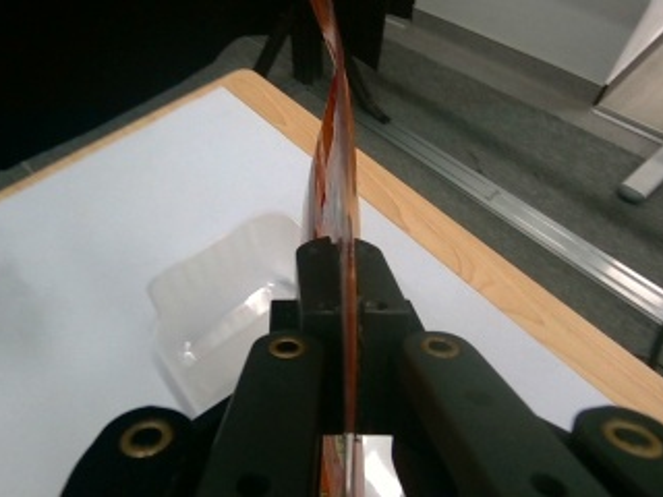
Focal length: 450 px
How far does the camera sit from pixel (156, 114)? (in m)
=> Roughly 0.586 m.
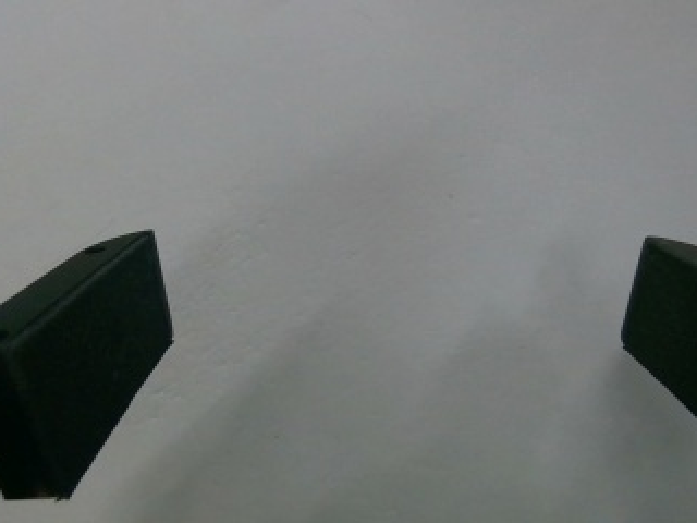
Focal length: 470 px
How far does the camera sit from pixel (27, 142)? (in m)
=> Roughly 0.182 m.
